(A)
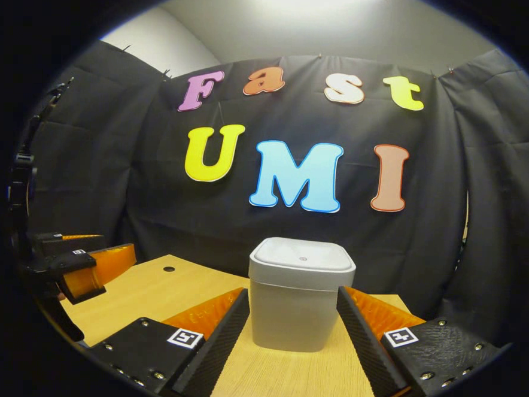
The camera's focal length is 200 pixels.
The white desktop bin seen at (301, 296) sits 28.3 cm from the camera.
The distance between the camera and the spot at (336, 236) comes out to 66.7 cm.
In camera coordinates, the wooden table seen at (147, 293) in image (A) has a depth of 48.0 cm.
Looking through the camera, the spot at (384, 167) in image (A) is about 60.8 cm away.
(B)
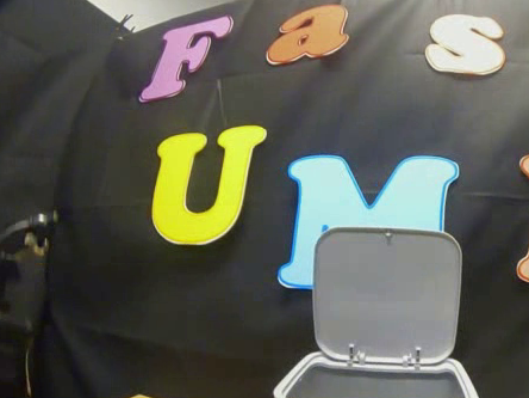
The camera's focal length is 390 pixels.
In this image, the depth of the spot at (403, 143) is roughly 72.6 cm.
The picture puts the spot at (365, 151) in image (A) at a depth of 63.0 cm.
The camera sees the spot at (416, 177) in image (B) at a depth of 68.3 cm.
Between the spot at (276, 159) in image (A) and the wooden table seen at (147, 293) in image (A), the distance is 73.7 cm.
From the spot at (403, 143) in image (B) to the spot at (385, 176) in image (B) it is 8.8 cm.
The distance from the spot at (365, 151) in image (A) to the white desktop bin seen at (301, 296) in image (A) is 62.0 cm.
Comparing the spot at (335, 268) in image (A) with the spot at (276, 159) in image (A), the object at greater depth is the spot at (276, 159) in image (A).
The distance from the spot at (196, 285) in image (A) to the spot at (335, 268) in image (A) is 56.5 cm.
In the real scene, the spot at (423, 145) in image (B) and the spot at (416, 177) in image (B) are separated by 8.3 cm, point to point.
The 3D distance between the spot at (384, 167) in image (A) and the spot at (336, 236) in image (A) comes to 35.7 cm.
